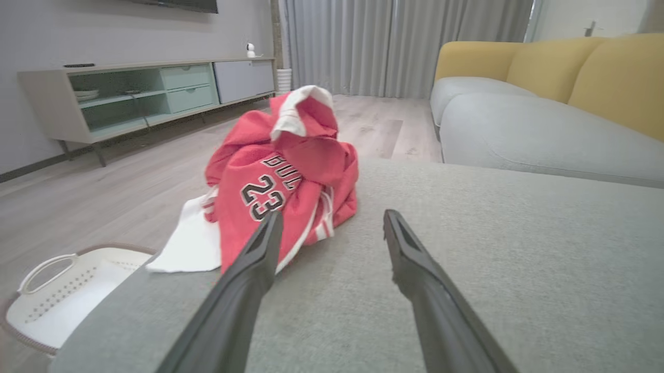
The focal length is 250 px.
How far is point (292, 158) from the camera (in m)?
0.225
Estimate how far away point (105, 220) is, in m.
0.947
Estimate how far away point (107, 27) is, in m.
1.482
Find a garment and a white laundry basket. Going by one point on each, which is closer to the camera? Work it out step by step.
Garment: pixel (282, 167), depth ≈ 22.7 cm
White laundry basket: pixel (54, 310), depth ≈ 51.0 cm
Compare the depths: 22.7 < 51.0
Closer: garment
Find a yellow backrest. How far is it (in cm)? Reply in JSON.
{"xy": [603, 97], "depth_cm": 102.9}
